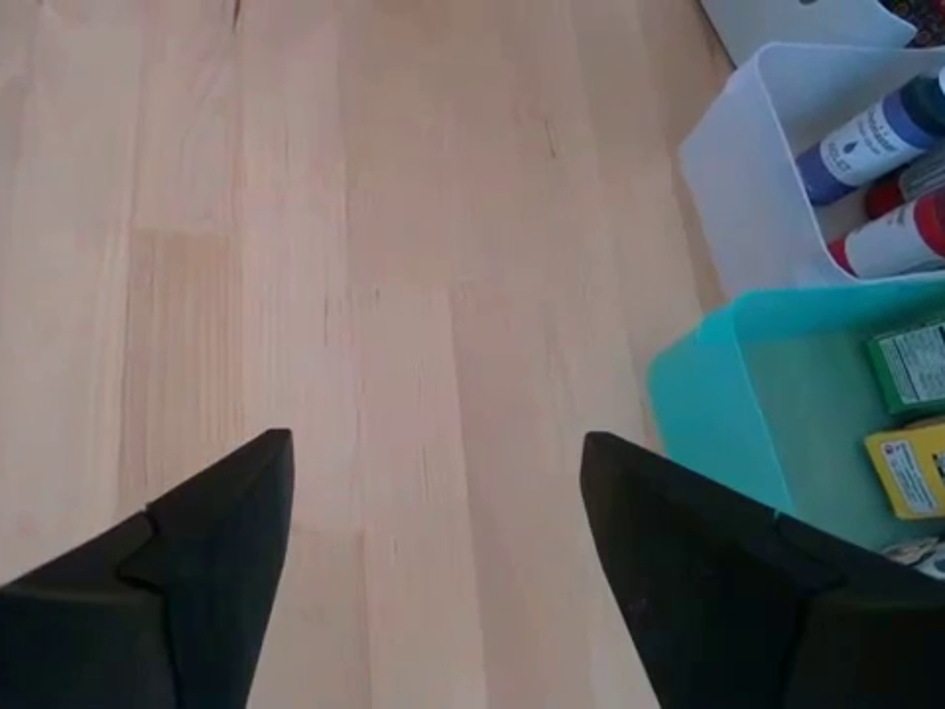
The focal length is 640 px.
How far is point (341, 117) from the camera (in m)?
0.315
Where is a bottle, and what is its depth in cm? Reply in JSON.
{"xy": [928, 109], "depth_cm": 30.9}
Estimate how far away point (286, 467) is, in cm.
10.1
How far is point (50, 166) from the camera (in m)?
0.271
